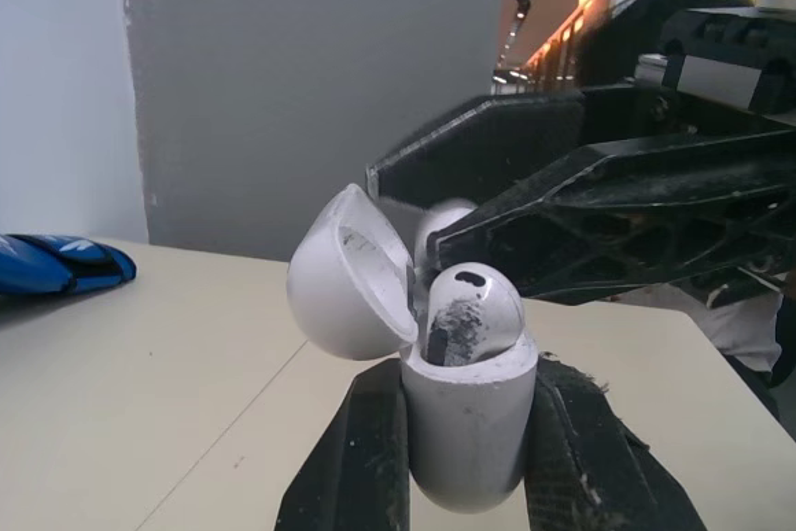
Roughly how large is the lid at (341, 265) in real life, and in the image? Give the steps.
Physical span ≈ 2.3 cm
Endpoints: (318, 218), (386, 354)
Span in pixels = √((386 - 318)² + (354 - 218)²) = 152 px
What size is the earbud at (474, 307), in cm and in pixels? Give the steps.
Physical span ≈ 1.4 cm
Endpoints: (474, 264), (474, 362)
Span in pixels = 362 - 264 = 98 px
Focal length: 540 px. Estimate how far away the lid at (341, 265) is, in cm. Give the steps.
Distance = focal length × physical span / span in pixels = 540 × 2.3 / 152 = 8.2 cm
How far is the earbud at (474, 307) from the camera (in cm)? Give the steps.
Distance = focal length × physical span / span in pixels = 540 × 1.4 / 98 = 7.7 cm
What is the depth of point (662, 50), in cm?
12.0
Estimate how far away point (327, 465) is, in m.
0.066
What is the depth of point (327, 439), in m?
0.070
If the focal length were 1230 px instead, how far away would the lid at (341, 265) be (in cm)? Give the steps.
Distance = focal length × physical span / span in pixels = 1230 × 2.3 / 152 = 18.6 cm
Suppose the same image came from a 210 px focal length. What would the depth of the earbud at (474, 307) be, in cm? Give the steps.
Distance = focal length × physical span / span in pixels = 210 × 1.4 / 98 = 3.0 cm
